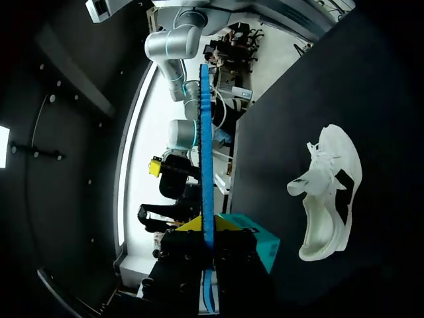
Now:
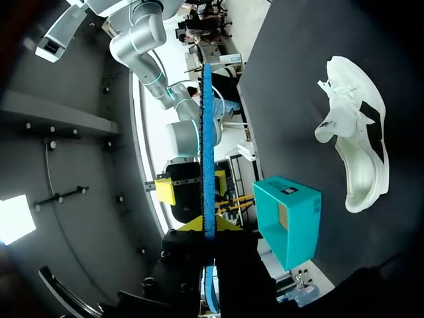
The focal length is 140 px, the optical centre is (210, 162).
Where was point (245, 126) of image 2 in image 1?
[230, 159]
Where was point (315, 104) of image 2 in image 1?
[300, 160]
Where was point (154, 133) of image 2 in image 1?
[143, 133]
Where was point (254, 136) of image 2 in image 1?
[234, 171]
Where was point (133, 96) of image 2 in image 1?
[140, 90]
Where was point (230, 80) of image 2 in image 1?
[232, 112]
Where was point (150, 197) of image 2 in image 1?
[117, 192]
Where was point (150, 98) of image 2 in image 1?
[154, 99]
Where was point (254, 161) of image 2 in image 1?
[227, 195]
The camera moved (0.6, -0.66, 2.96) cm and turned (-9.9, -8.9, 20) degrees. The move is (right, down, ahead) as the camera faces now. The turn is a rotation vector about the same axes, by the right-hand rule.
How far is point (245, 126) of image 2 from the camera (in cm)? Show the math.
In image 1: (230, 159)
Lens distortion: small
With the camera's turn undone = (230, 159) rotated by (9.9, 8.9, -20) degrees = (246, 123)
Shift in y = 123 - 126 = -3 px, too small to triangulate
Depth ~ 305.8 cm
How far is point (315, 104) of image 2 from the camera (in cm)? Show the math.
In image 1: (300, 160)
Lens distortion: too large to triangulate
Depth ~ 28.5 cm
